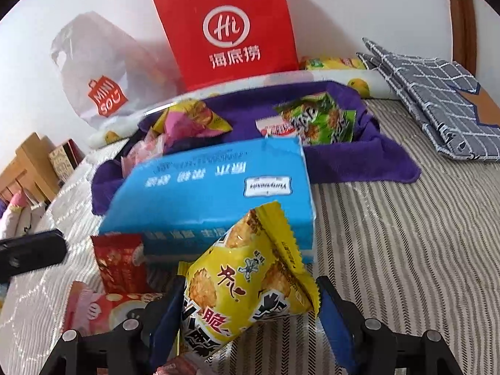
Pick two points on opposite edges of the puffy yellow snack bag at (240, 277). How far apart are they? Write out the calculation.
Physical size ≈ 5.4 cm
Opposite edges: (184, 300), (300, 255)
Size in pixels = √((300 − 184)² + (300 − 255)²) = 124 px
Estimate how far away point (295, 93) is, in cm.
31.3
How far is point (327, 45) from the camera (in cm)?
37.8
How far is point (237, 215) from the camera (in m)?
0.122
